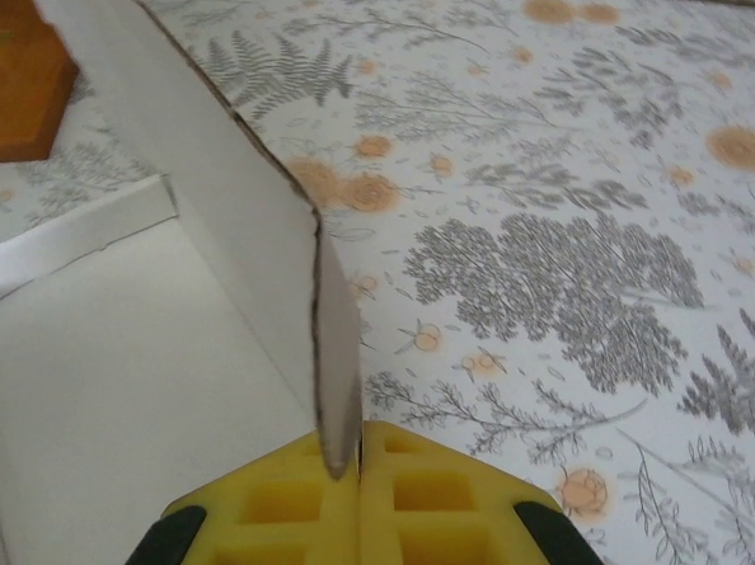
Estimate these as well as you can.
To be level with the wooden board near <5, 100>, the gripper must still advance 0.27 meters.
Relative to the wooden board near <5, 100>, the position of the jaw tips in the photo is lower.
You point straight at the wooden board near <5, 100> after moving 0.23 meters to the left and 0.03 meters up.
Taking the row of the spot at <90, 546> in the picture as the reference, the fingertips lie above it.
